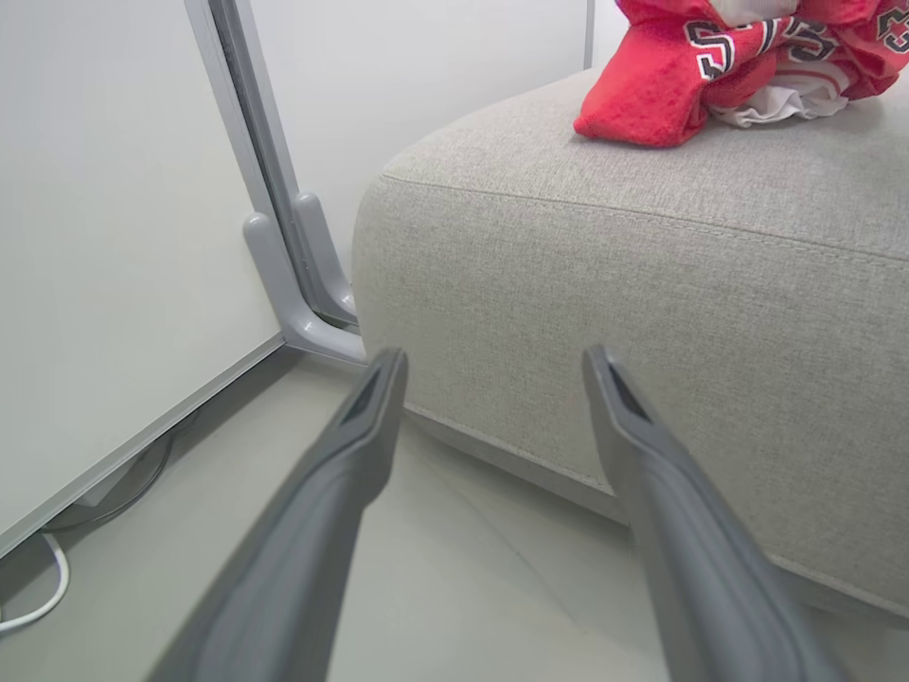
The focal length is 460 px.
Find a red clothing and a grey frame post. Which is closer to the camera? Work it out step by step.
Red clothing: pixel (736, 67), depth ≈ 27.8 cm
Grey frame post: pixel (281, 256), depth ≈ 60.5 cm
Comparison: 27.8 < 60.5
Answer: red clothing
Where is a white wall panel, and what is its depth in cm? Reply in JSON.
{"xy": [44, 237], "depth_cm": 38.6}
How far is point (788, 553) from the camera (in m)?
0.300
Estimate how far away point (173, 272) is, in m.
0.493
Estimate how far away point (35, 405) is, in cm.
40.6
